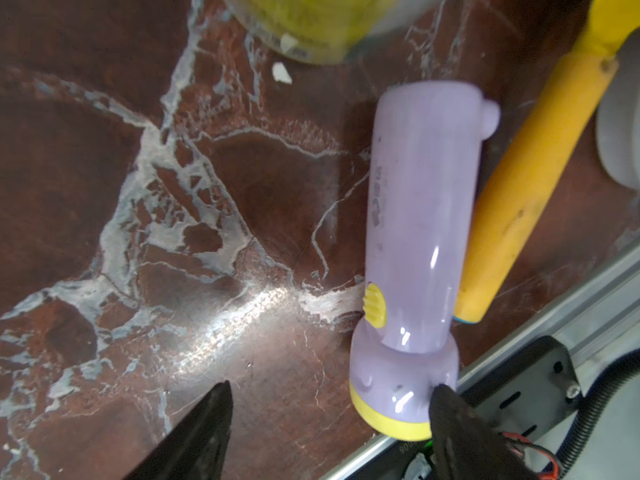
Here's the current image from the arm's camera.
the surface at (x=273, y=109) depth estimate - 102 mm
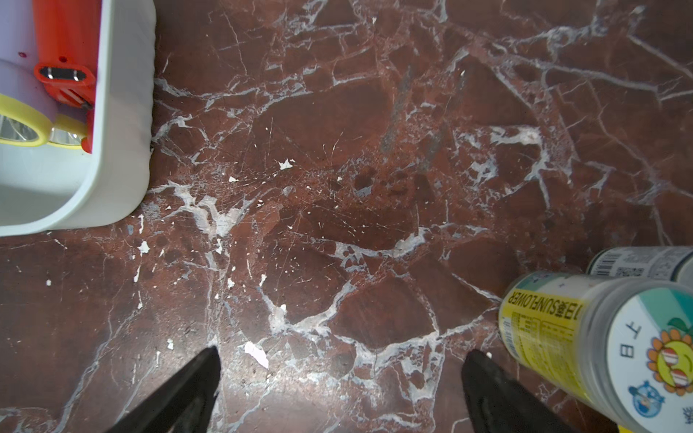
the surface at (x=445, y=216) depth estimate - 234 mm
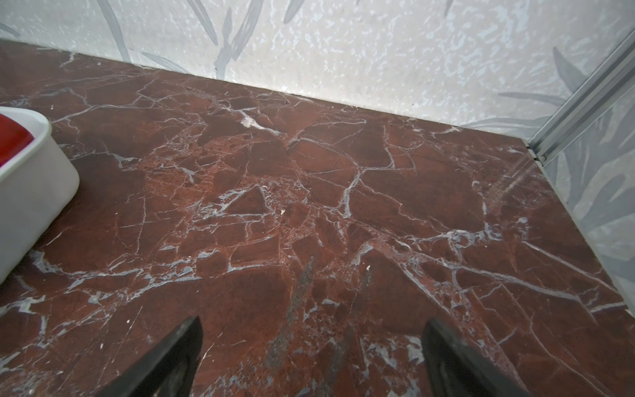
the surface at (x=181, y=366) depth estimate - 81 mm
